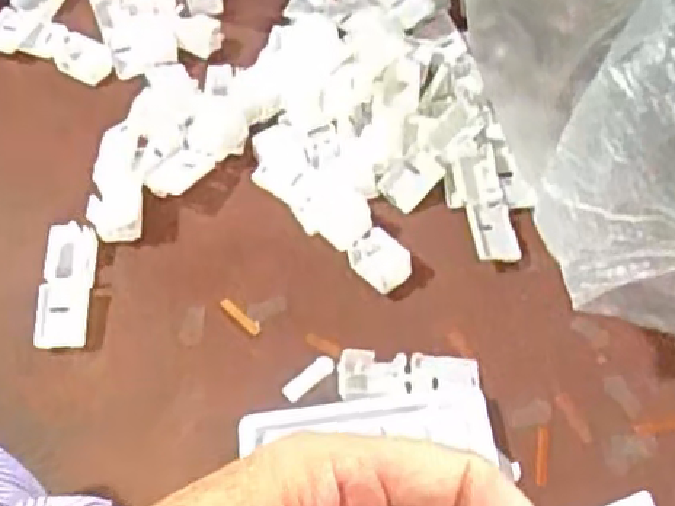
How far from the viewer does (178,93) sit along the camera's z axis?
0.43 m

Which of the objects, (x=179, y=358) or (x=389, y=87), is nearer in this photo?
(x=179, y=358)

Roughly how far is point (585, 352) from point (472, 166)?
0.10 m

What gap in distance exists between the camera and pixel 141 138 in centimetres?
41.7

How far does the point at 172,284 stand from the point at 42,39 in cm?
16.5

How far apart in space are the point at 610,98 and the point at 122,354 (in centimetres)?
21.3

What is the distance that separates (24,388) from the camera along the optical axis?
14.28 inches

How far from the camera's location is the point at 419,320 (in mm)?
371

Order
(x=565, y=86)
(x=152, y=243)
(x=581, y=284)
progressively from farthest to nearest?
1. (x=152, y=243)
2. (x=565, y=86)
3. (x=581, y=284)

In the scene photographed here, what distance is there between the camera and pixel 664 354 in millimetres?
366

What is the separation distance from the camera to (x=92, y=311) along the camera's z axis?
1.239 ft

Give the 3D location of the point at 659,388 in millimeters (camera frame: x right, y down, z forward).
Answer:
(130, 55, 359)

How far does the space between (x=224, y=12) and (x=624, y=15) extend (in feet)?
0.76

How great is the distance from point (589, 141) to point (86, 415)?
0.713 ft

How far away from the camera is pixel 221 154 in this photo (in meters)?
0.41

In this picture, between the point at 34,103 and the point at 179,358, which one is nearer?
the point at 179,358

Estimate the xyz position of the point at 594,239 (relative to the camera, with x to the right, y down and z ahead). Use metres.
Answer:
(0.084, -0.005, 0.293)

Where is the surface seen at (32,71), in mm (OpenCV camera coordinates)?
(-153, -91, 456)

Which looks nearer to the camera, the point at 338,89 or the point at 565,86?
the point at 565,86

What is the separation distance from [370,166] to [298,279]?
0.203 feet

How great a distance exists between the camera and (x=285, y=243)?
39.6 cm

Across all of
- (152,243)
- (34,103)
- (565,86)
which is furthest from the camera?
(34,103)

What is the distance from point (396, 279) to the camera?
0.38 meters
